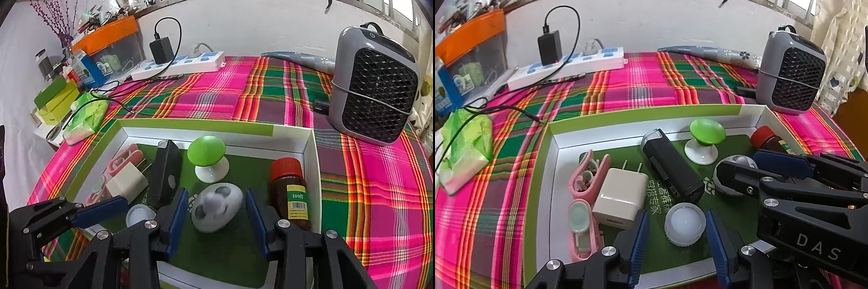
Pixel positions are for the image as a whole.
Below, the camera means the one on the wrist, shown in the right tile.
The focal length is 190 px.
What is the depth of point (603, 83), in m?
0.268
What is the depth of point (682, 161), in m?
0.141
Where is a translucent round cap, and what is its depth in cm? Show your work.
Pixel: (685, 224)
Edges: (685, 202), (685, 247)
Span in the image = 247 - 202 = 45 px
Actual span ≈ 3.0 cm
Distance = focal length × actual span / span in the image = 190 × 3.0 / 45 = 12.7 cm
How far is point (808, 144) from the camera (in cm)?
22.5
